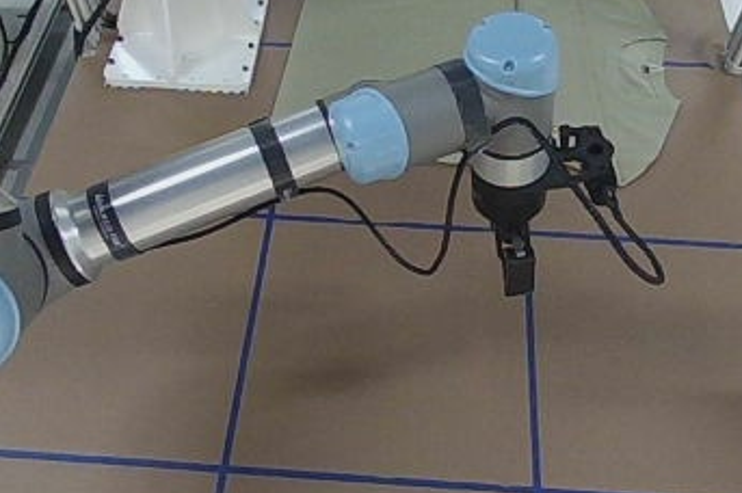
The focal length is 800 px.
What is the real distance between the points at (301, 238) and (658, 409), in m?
0.567
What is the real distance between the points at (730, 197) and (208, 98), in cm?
88.7
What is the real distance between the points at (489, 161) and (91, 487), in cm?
66.5
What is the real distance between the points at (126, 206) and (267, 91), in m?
0.717
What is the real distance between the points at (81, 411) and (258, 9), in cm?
82.8
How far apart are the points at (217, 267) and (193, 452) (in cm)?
28.8
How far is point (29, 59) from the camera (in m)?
2.530
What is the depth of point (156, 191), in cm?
74.1
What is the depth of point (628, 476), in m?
1.018
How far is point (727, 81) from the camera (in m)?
1.422
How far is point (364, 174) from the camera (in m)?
0.651
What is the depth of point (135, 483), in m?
1.010
